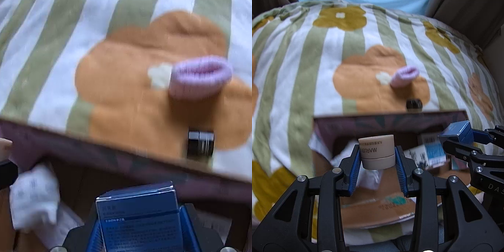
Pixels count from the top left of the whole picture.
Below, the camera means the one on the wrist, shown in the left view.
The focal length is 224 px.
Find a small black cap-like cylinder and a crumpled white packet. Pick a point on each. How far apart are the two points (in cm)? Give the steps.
Small black cap-like cylinder: pixel (201, 142), depth ≈ 25.4 cm
Crumpled white packet: pixel (35, 196), depth ≈ 22.1 cm
Gap in the image plane ≈ 19.5 cm
Depth gap = 25.4 − 22.1 = 3.3 cm
Distance = √(gap in the image plane² + depth gap²) = √(19.5² + 3.3²) = 19.8 cm
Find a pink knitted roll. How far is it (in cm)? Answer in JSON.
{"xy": [199, 75], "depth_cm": 24.8}
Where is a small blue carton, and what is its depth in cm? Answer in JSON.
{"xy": [141, 222], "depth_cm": 10.3}
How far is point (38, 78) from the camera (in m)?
0.333
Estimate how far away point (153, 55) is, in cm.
30.8
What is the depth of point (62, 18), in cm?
35.0
